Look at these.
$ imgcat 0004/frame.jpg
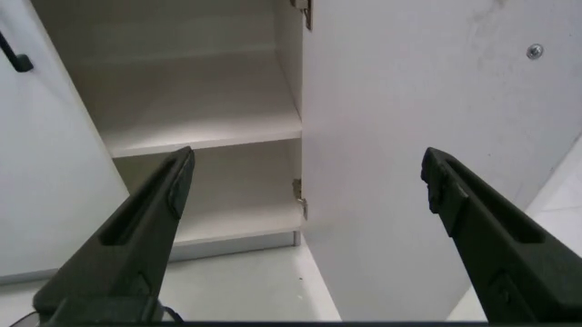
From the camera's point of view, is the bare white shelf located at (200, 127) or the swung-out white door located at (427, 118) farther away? The bare white shelf
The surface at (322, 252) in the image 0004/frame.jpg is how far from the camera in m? 0.610 m
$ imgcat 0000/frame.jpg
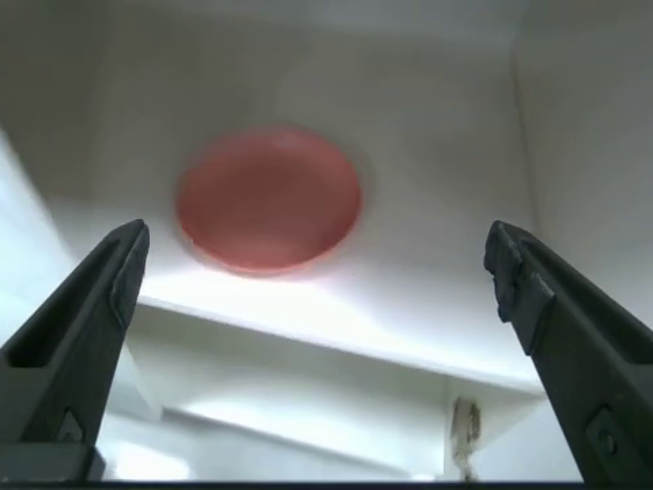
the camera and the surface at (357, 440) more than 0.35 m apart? Yes
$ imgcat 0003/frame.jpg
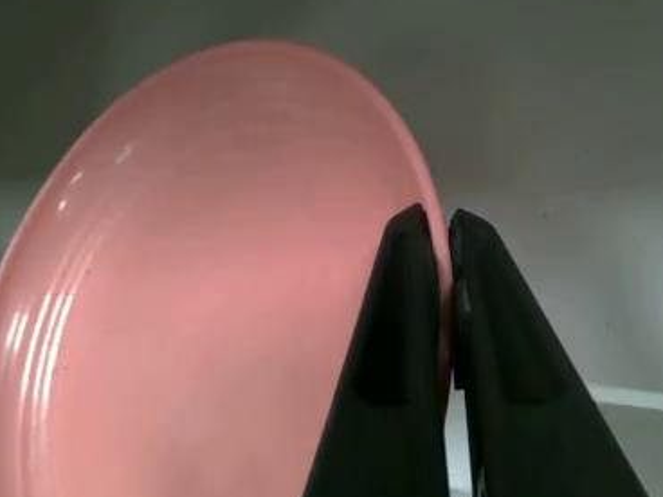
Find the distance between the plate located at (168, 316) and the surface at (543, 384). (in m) 0.119 m
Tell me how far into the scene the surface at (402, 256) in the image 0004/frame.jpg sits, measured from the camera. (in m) 0.322 m
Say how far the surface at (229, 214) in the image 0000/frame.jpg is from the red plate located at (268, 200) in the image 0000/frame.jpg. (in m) 0.039 m
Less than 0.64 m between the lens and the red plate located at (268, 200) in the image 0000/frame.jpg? Yes
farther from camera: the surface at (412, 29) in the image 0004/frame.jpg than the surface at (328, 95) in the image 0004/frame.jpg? No
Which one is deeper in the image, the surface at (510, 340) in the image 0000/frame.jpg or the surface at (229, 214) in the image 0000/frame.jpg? The surface at (229, 214) in the image 0000/frame.jpg
